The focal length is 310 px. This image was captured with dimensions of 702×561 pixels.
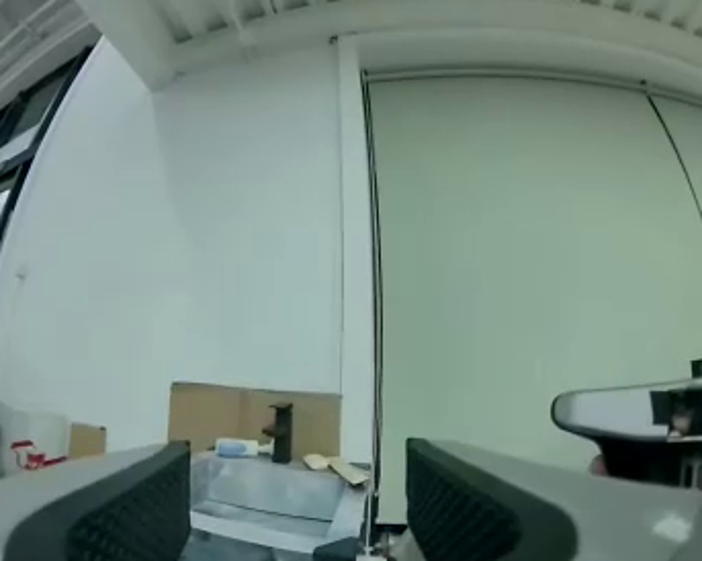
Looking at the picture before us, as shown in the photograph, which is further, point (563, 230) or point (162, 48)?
point (162, 48)

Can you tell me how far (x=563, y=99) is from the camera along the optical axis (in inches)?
55.38

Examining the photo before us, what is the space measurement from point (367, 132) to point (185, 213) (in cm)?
89.7

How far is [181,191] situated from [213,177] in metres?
0.173

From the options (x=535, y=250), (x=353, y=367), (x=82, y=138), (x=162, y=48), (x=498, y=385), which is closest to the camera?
(x=353, y=367)

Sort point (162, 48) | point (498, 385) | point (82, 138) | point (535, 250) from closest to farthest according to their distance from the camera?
point (498, 385) < point (535, 250) < point (162, 48) < point (82, 138)

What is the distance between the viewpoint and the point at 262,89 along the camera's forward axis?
1396 millimetres

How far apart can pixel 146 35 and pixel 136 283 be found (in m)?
1.419

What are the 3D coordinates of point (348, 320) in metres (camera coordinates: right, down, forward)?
(-0.005, 0.126, 0.966)

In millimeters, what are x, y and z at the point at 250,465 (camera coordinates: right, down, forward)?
(-265, 509, 734)

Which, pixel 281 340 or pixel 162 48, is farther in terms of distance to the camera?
pixel 162 48

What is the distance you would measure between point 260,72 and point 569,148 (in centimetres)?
161.1

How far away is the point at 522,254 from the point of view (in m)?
1.204

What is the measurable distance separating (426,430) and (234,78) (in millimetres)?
1934

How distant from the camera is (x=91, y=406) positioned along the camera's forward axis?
986 millimetres

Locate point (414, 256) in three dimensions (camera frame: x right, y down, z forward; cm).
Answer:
(25.6, -9.5, 124.4)

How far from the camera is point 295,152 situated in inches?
48.72

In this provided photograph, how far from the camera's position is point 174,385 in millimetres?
948

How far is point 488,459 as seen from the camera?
0.218 feet

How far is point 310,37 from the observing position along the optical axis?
1.424 meters

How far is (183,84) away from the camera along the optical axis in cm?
152.2

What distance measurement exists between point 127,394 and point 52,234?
3.875ft

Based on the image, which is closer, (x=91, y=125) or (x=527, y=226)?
(x=527, y=226)
